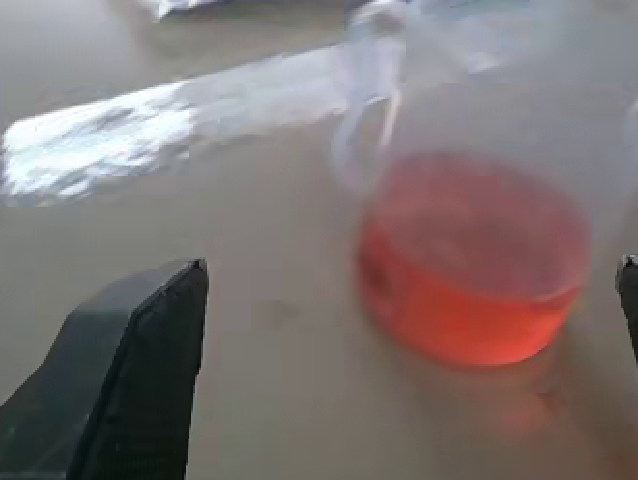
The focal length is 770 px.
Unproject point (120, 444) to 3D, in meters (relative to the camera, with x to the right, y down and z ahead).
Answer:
(-0.017, 0.017, 0.067)

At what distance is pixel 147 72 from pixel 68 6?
73 mm

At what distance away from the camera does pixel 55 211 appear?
0.903 feet

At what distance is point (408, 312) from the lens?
0.246m

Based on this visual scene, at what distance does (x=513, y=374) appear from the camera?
25.6 centimetres

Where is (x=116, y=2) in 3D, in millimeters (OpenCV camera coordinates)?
(-102, -121, 402)

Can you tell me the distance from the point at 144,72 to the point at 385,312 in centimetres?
17.2

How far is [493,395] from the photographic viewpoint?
24.8 centimetres

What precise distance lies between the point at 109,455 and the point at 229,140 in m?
0.267

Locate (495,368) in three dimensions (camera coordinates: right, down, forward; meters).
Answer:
(0.059, 0.043, 0.256)

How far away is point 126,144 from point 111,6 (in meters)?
0.125

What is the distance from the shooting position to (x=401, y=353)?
25.5 cm

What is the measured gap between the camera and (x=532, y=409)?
0.811 ft

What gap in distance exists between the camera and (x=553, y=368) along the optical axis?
10.27 inches

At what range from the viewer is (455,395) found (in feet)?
0.803

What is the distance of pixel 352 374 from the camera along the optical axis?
0.806 ft
